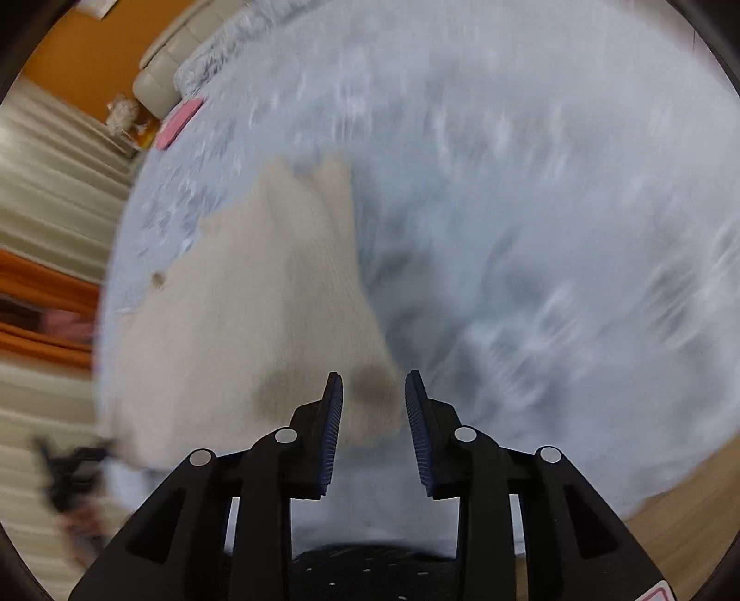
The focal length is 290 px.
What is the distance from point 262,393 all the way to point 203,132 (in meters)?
0.656

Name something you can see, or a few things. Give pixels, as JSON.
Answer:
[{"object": "grey-white pillow", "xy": [206, 63]}]

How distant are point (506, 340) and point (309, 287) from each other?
0.469 ft

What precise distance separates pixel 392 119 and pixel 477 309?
0.195 metres

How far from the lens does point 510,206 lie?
0.532ft

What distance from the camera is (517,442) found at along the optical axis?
0.129m

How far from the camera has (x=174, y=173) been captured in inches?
19.83

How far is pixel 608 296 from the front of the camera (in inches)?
4.87

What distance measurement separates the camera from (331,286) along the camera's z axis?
0.204 metres

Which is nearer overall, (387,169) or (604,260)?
(604,260)

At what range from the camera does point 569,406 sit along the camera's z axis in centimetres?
12.2

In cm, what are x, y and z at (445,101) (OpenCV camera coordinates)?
(6.7, -19.3, 20.5)

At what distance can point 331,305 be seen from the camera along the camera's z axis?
20.1cm

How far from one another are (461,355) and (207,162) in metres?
0.519

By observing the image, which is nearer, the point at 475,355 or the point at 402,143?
the point at 475,355

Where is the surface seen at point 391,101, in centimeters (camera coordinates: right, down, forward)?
(2.0, -21.3, 23.4)

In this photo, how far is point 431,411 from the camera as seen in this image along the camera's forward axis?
92mm
